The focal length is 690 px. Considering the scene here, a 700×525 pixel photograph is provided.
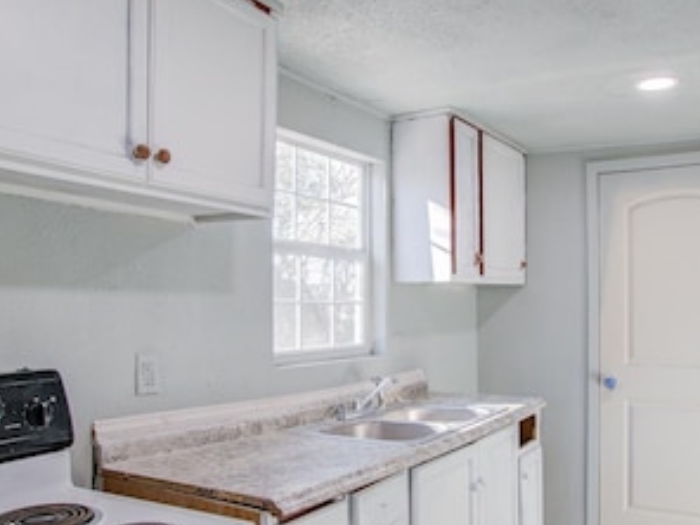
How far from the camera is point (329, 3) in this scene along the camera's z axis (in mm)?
2048

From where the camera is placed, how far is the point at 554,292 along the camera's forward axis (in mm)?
3741

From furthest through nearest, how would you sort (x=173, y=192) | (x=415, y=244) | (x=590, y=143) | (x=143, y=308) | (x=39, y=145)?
(x=590, y=143), (x=415, y=244), (x=143, y=308), (x=173, y=192), (x=39, y=145)

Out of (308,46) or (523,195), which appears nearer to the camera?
(308,46)

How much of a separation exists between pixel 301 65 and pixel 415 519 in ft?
5.26

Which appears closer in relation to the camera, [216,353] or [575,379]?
[216,353]

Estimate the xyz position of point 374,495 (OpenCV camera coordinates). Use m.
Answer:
(0.07, 0.65, 1.89)

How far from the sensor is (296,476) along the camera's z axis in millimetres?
1732

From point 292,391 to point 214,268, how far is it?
58 centimetres

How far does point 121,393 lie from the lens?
6.39 ft

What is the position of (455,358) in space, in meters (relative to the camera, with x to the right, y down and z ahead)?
(0.58, 0.52, 3.69)

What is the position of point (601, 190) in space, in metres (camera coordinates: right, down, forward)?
(1.36, -0.38, 3.64)

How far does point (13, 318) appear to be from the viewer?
67.7 inches

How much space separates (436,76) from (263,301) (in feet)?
3.44

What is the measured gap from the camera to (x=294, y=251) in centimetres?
272

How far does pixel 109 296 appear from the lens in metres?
1.95

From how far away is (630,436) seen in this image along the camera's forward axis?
3.49 metres

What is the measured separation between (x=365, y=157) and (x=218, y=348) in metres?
1.15

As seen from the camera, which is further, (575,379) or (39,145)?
(575,379)

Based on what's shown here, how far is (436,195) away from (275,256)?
80 centimetres

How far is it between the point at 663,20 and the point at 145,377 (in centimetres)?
185

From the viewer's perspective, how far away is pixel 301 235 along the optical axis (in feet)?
9.06

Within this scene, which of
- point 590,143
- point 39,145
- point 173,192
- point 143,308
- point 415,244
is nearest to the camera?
point 39,145
